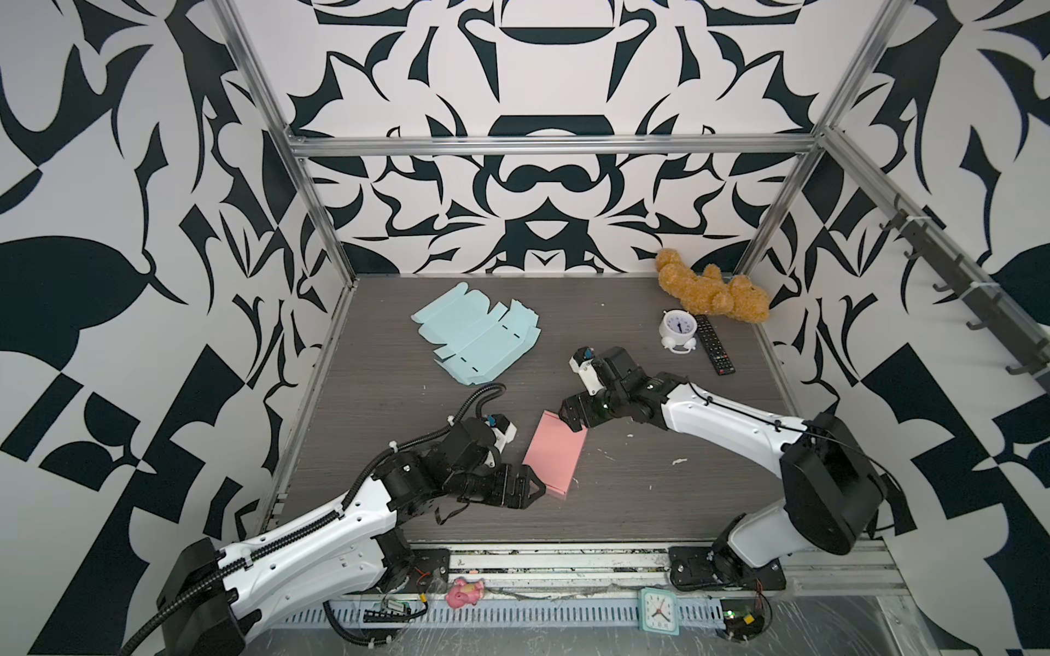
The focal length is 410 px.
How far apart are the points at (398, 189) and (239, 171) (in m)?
0.344
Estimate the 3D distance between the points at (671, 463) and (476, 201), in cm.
79.2
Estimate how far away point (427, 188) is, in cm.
106.1
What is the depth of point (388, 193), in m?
1.082
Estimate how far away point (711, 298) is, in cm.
107.2
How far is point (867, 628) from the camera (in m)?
0.713
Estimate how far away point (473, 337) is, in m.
1.096
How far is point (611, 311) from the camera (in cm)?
114.7
